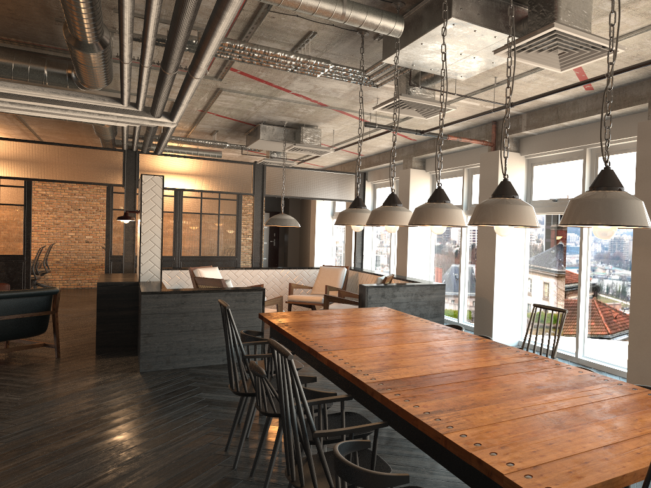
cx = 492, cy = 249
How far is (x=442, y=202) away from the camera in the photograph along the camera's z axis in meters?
3.08

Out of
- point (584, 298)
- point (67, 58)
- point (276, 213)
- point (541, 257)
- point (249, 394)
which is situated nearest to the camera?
point (249, 394)

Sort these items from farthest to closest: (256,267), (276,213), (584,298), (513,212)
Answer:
(276,213) > (256,267) > (584,298) > (513,212)

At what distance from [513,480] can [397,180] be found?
9.89 m

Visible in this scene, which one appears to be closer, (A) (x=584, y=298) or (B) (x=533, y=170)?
(A) (x=584, y=298)

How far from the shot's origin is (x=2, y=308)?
543cm

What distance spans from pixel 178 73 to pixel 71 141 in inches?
276

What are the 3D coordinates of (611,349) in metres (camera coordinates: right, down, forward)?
(1.38, 1.16, 6.12)

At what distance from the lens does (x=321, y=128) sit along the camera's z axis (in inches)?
324

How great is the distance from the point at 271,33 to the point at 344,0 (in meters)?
1.38

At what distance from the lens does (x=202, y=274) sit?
7.85 m

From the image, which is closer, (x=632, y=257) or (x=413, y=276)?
(x=632, y=257)

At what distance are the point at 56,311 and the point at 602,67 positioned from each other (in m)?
6.39

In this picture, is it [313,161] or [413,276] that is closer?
[413,276]

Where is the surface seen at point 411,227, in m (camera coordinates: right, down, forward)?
(-1.47, -0.39, 9.46)

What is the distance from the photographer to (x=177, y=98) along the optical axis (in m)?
5.16

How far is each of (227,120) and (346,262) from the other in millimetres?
4738

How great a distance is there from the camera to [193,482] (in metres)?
3.11

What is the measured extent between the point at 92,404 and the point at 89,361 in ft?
5.73

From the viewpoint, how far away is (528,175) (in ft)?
24.3

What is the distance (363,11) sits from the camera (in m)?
3.36

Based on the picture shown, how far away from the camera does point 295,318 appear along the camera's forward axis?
14.0 feet

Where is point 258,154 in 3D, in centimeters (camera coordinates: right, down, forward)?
(-505, -203, 1136)
